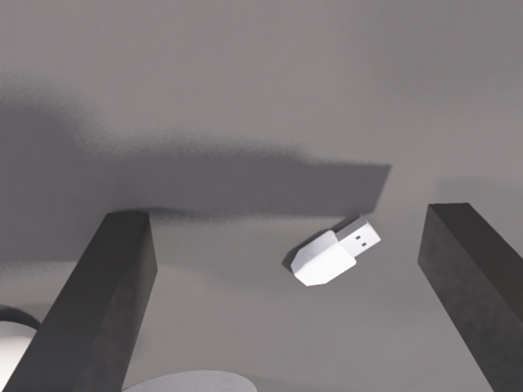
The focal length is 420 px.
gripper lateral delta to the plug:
Right by 1.7 cm.
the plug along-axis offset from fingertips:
1.2 cm.
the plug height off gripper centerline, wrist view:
Down by 1.6 cm.
